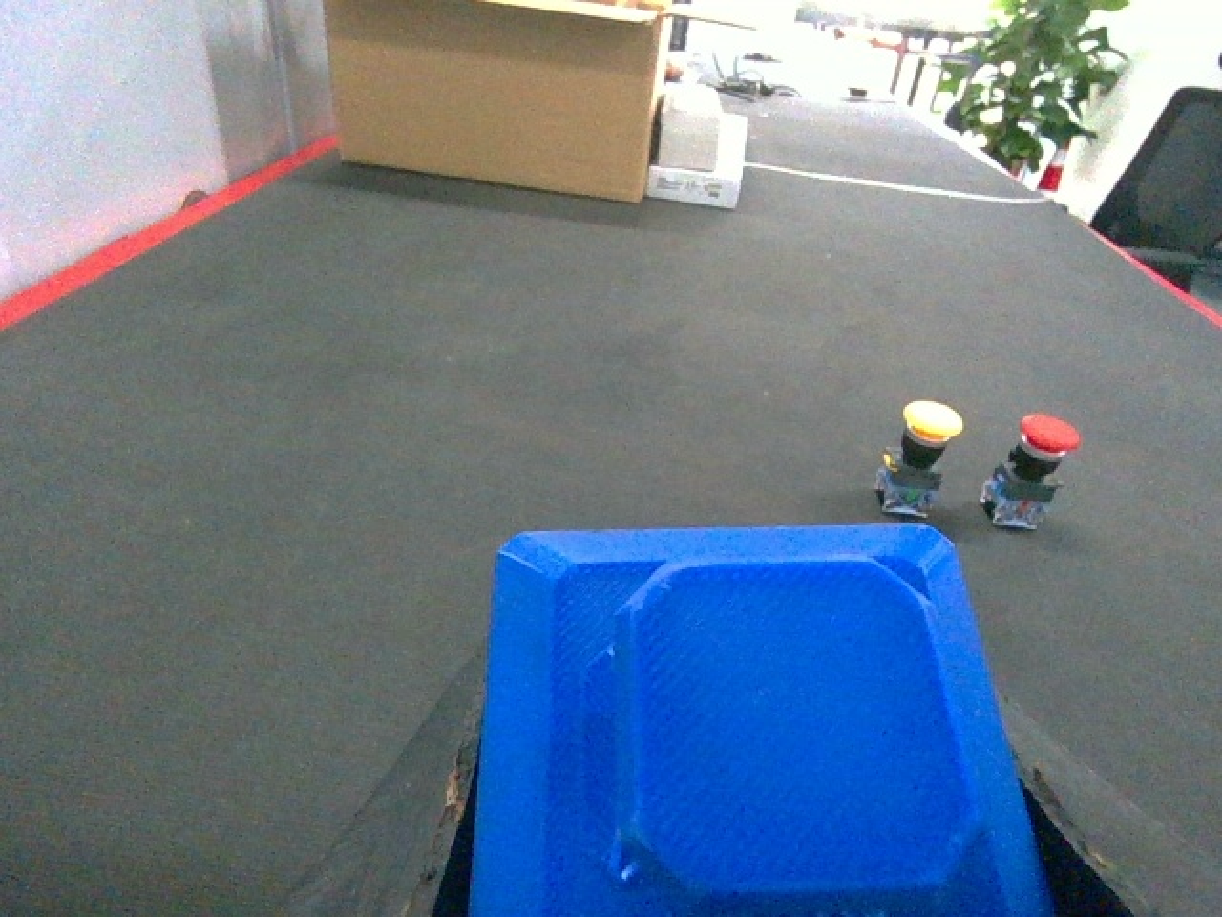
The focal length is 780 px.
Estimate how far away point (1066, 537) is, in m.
0.557
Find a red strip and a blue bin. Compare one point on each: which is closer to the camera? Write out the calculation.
Red strip: pixel (96, 266), depth ≈ 77.6 cm
Blue bin: pixel (739, 721), depth ≈ 6.4 cm
Depths: 6.4 < 77.6
Closer to the camera: blue bin
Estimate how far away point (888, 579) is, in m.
0.070
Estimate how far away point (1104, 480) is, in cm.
63.3
